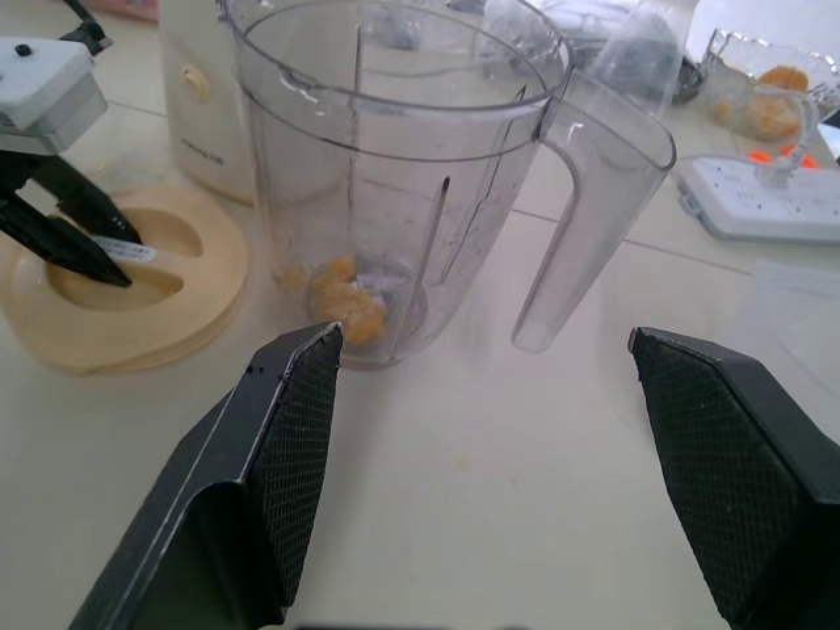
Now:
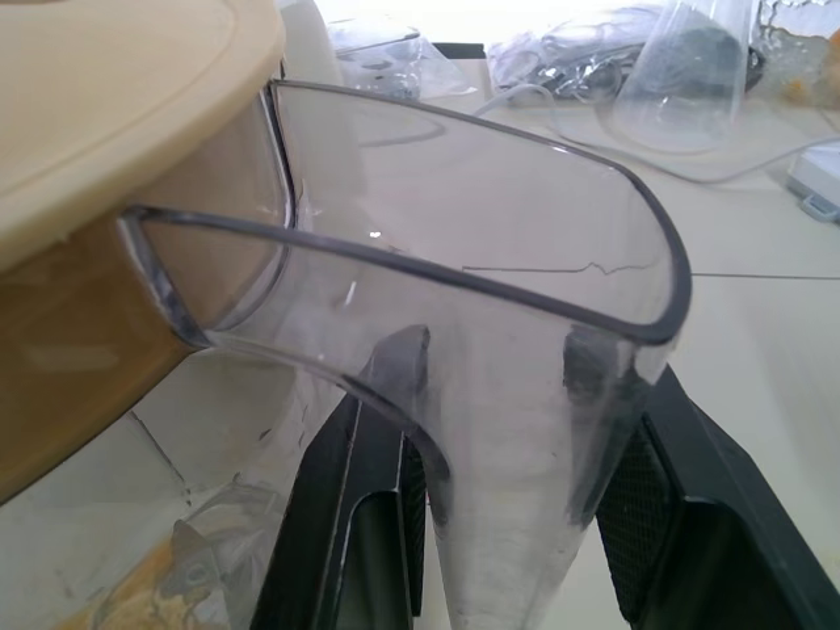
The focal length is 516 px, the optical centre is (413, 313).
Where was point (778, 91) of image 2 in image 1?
[708, 109]
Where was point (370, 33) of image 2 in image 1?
out of view
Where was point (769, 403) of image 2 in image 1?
[590, 316]
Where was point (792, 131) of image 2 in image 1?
[702, 144]
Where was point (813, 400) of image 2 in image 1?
[619, 321]
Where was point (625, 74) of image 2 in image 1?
[590, 61]
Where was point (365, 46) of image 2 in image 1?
out of view
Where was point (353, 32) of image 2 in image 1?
out of view
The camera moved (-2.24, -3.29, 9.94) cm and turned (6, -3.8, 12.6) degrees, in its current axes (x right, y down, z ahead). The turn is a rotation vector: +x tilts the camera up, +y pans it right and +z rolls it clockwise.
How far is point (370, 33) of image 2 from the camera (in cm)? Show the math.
Same point in image 1: out of view, so can't triangulate
Depth by eye ≈ 48.7 cm
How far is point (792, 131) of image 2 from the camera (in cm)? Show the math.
Same point in image 1: (702, 144)
Lens distortion: small
With the camera's turn undone = (702, 144) rotated by (-6, 3.8, -12.6) degrees = (698, 135)
Disparity in x = 698 - 792 = -94 px
Pixels from centre = 698 - 413 = 285 px
Depth = (focal length * move right - pixels from centre * move ahead) / disparity = (516 * (-2.24) - 285 * 9.94) / (-94) = (-1155.84 - 2832.9) / (-94) = -3988.74 / (-94) = 42.4 cm
